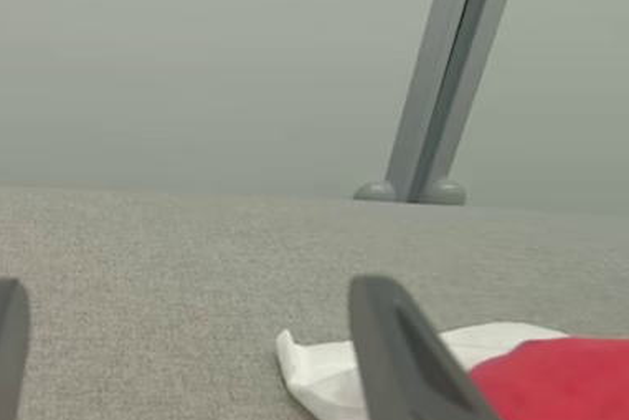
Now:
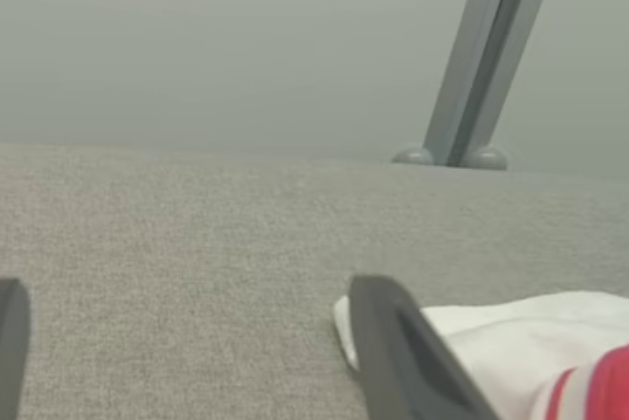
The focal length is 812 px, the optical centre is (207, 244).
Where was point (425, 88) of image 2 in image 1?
[384, 124]
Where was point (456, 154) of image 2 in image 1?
[416, 188]
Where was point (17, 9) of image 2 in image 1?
out of view
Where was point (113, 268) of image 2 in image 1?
[74, 307]
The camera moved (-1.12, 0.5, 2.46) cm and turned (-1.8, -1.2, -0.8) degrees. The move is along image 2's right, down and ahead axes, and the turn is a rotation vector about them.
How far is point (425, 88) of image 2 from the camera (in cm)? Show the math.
Same point in image 1: (384, 124)
Lens distortion: small
With the camera's turn undone = (384, 124) rotated by (1.8, 1.2, 0.8) degrees = (405, 100)
Parallax in x = 405 - 425 = -20 px
Pixels from centre = 405 - 207 = 198 px
Depth = (focal length * move right - pixels from centre * move ahead) / parallax = (812 * (-1.12) - 198 * 2.46) / (-20) = (-909.44 - 487.08) / (-20) = -1396.52 / (-20) = 69.8 cm
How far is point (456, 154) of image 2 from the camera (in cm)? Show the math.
Same point in image 1: (416, 188)
Lens distortion: small
With the camera's turn undone = (416, 188) rotated by (1.8, 1.2, 0.8) degrees = (436, 165)
Parallax in x = 436 - 456 = -20 px
Pixels from centre = 436 - 207 = 229 px
Depth = (focal length * move right - pixels from centre * move ahead) / parallax = (812 * (-1.12) - 229 * 2.46) / (-20) = (-909.44 - 563.34) / (-20) = -1472.78 / (-20) = 73.6 cm
